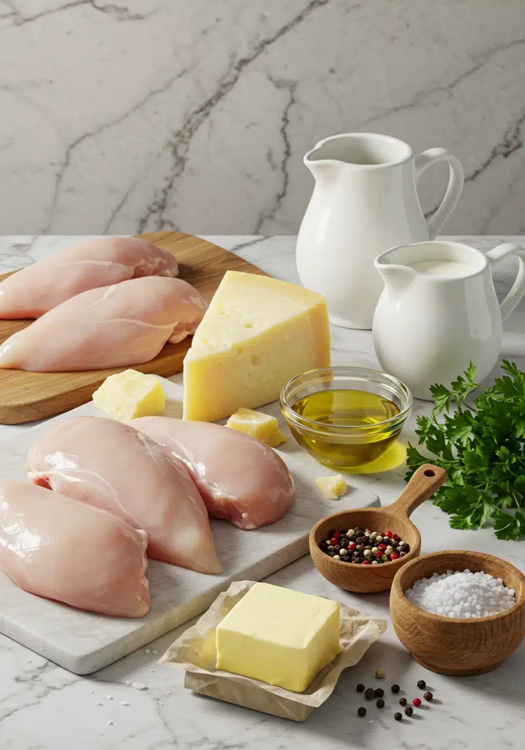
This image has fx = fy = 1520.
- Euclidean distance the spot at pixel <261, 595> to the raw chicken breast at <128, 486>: 155 millimetres
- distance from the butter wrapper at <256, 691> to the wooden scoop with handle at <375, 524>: 183 millimetres
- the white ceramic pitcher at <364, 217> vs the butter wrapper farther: the white ceramic pitcher
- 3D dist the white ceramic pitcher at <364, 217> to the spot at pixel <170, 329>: 207 millimetres
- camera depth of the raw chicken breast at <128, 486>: 1116 millimetres
